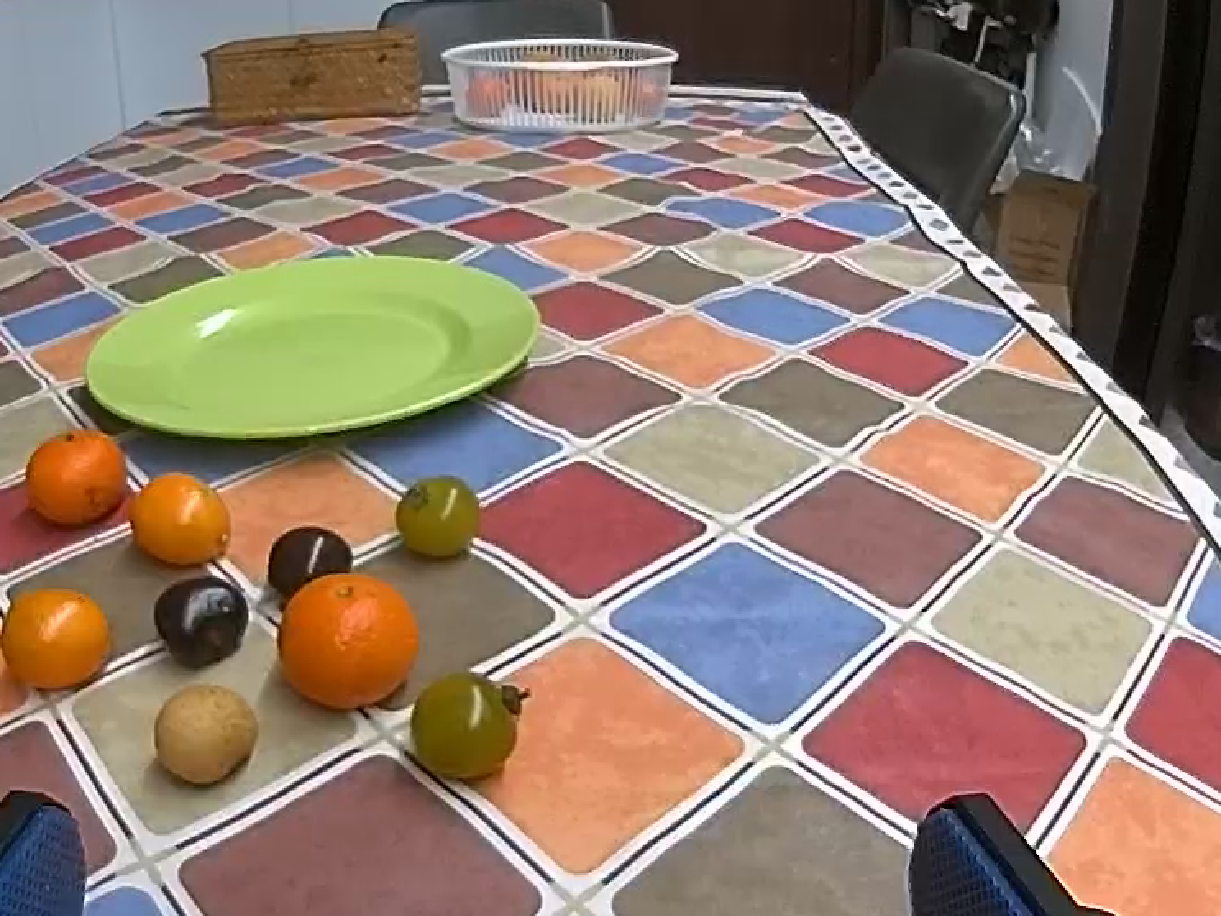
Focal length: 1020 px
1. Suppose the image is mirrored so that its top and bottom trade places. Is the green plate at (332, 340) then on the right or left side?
left
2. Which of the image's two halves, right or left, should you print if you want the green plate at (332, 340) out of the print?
right
